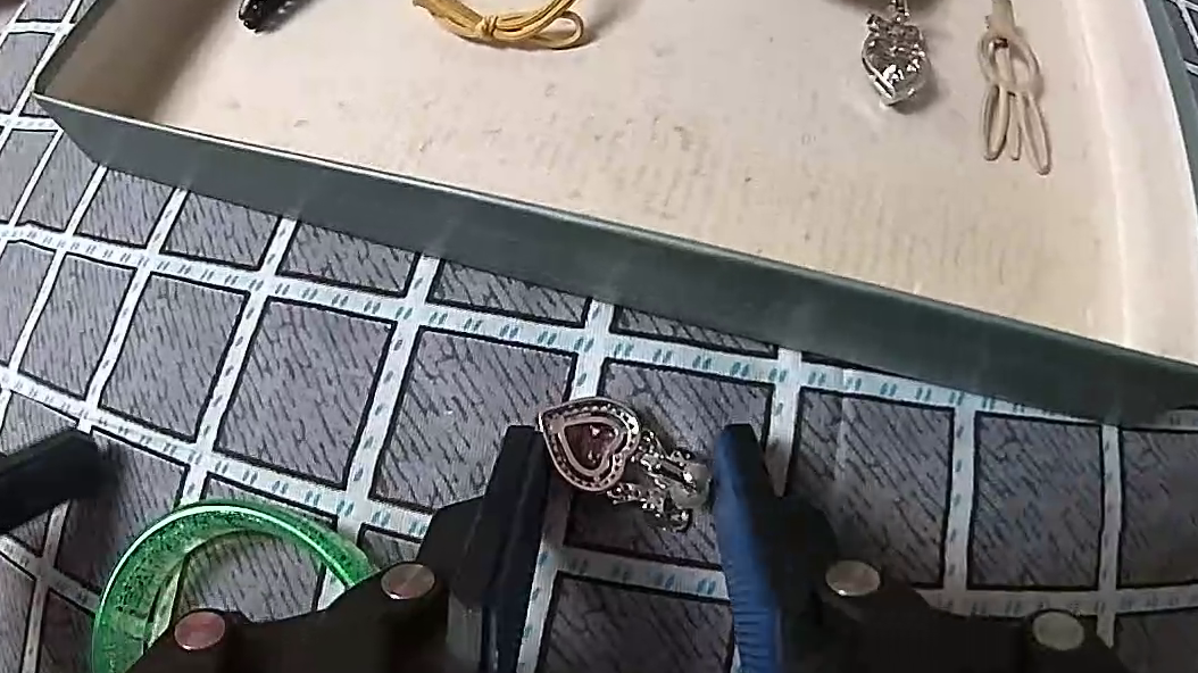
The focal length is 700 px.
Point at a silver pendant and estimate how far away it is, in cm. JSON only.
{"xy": [897, 63], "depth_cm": 16.2}
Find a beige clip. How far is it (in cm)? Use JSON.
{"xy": [1014, 97], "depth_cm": 16.4}
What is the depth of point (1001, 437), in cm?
12.7
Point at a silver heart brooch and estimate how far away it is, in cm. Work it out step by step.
Location: (622, 460)
Edges: (604, 495), (639, 418)
Apparent span = √((639 − 604)² + (495 − 418)²) = 85 px
True span ≈ 1.6 cm
Distance = focal length × true span / apparent span = 700 × 1.6 / 85 = 13.2 cm
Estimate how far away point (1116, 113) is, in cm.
15.8
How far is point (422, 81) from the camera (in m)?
0.166
